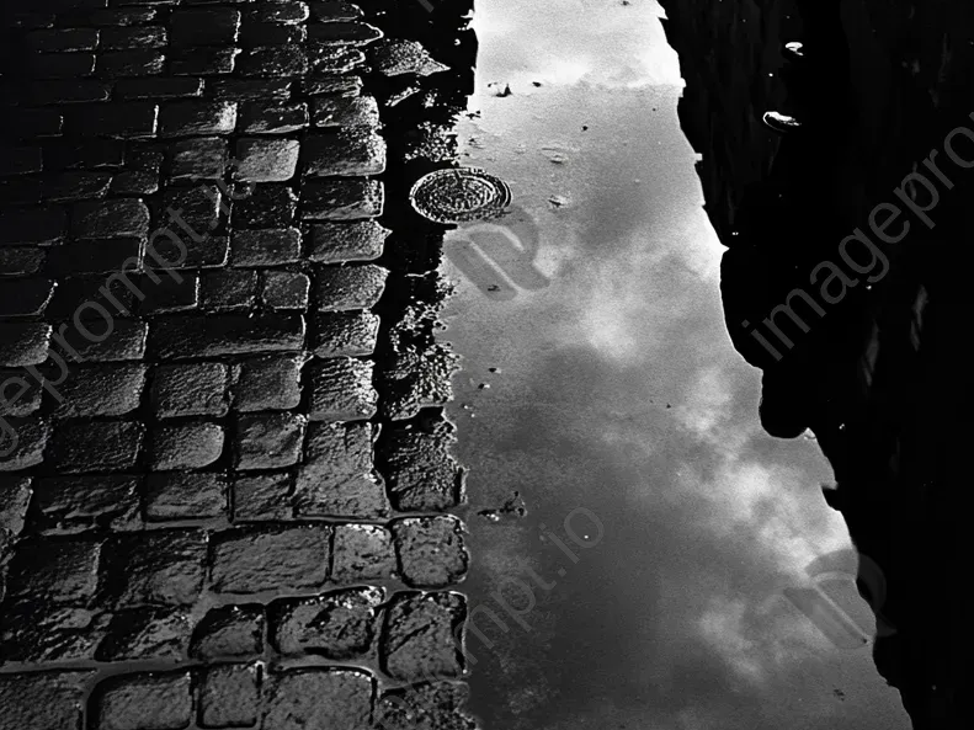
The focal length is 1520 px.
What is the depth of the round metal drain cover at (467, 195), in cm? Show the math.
Endpoints: (410, 204), (508, 186)
Actual span ≈ 39.1 cm
Span in the image = sqrt((508 - 410)^2 + (204 - 186)^2) = 100 px
Depth = focal length * actual span / span in the image = 1520 * 39.1 / 100 = 594.3 cm
